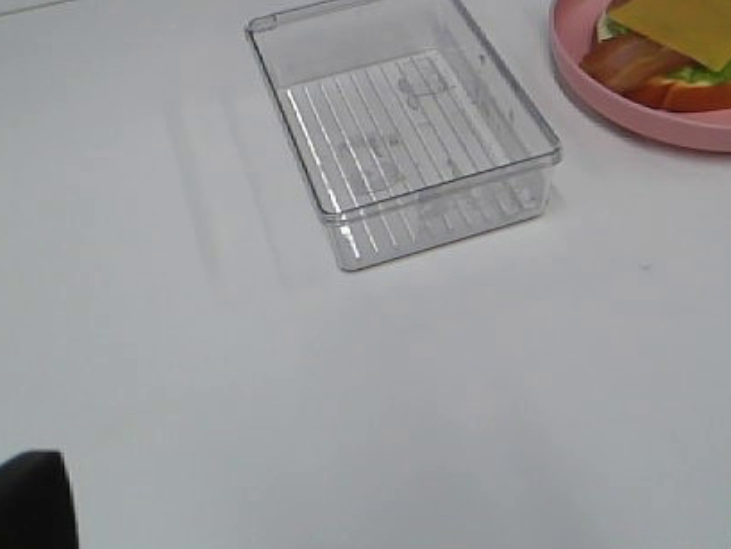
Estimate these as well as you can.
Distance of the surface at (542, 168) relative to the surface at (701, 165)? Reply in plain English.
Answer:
Taking depth into account, the surface at (701, 165) and the surface at (542, 168) are 11.4 cm apart.
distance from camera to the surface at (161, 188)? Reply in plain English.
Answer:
The distance between the lens and the surface at (161, 188) is 53.2 cm.
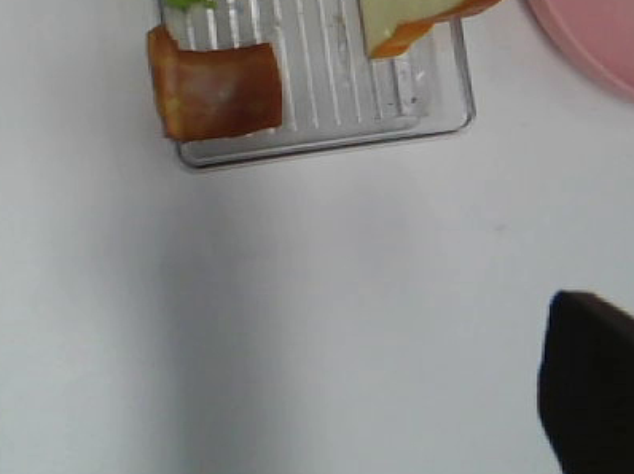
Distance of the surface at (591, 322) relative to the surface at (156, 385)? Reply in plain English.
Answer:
Taking depth into account, the surface at (156, 385) and the surface at (591, 322) are 28.5 cm apart.
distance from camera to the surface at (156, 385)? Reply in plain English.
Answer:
The distance between the lens and the surface at (156, 385) is 36.8 cm.
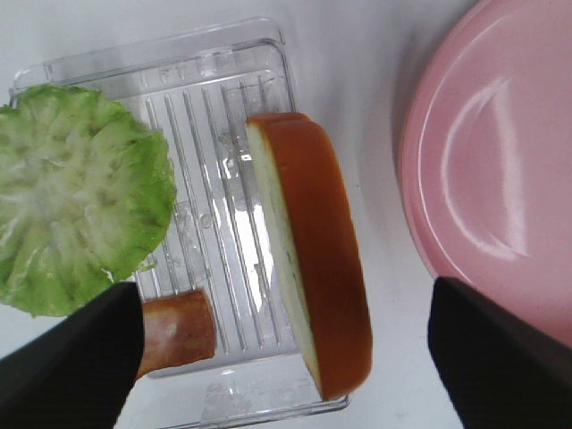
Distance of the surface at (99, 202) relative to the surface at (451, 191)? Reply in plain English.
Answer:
Taking depth into account, the surface at (451, 191) and the surface at (99, 202) are 19.7 cm apart.
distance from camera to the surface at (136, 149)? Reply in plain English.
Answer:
The distance between the lens and the surface at (136, 149) is 24.7 cm.
